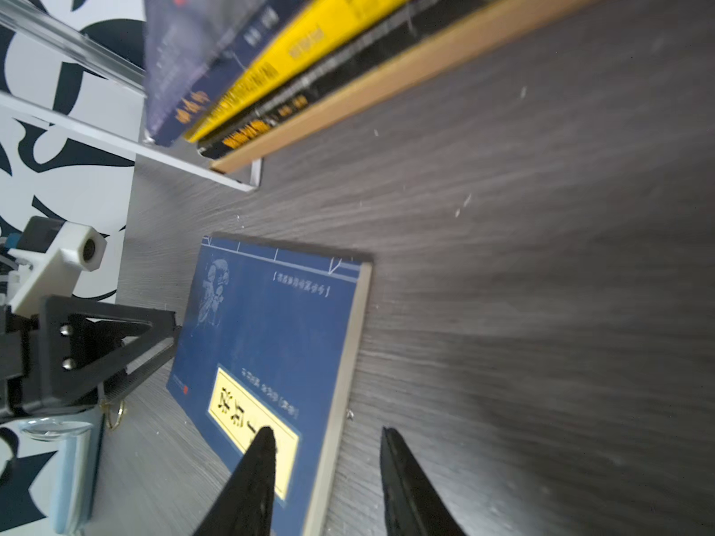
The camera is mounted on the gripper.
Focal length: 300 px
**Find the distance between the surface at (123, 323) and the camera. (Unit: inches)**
It's roughly 9.1 inches from the lens.

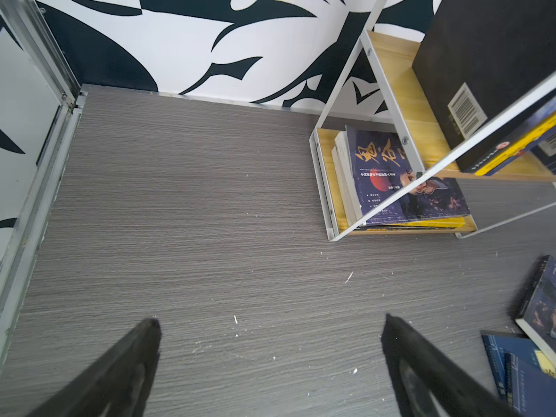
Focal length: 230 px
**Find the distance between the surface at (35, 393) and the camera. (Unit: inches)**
It's roughly 9.4 inches from the lens.

